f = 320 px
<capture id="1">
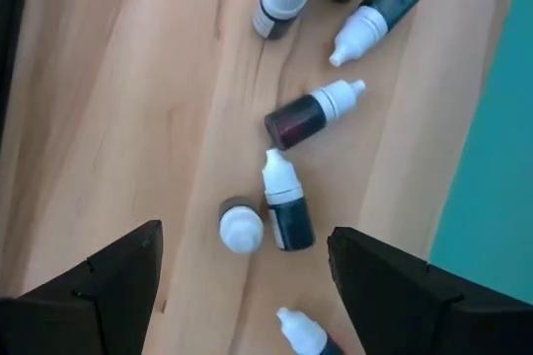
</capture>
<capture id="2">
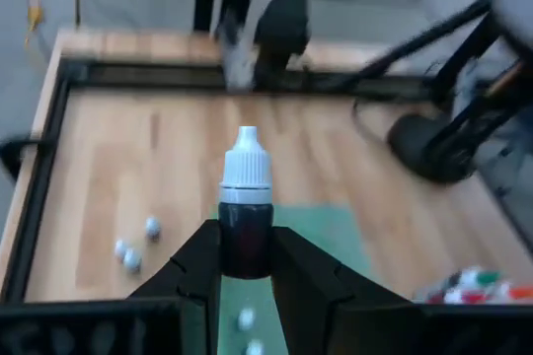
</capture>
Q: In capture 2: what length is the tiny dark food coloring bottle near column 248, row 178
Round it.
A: End to end, the tiny dark food coloring bottle near column 248, row 178 spans about 5 cm.
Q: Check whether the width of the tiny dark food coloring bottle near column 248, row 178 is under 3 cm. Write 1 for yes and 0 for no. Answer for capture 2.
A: 1
